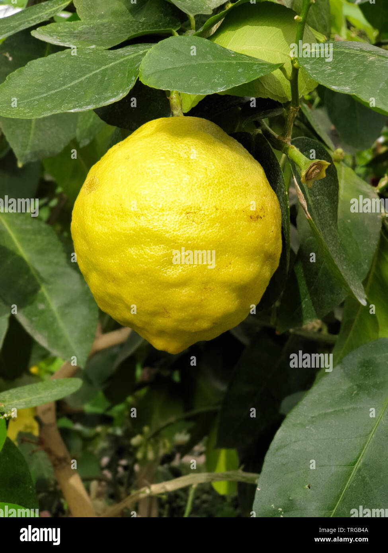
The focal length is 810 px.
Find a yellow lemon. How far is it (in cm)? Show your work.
Position in the image: (178, 231)
Edges: (176, 118), (178, 352)
Span in the image = √((178 - 176)² + (352 - 118)²) = 234 px
True span ≈ 10.4 cm
Depth = focal length · true span / span in the image = 810 · 10.4 / 234 = 36.0 cm
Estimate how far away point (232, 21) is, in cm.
38.4
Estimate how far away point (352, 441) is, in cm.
39.8
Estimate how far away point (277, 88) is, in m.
0.379
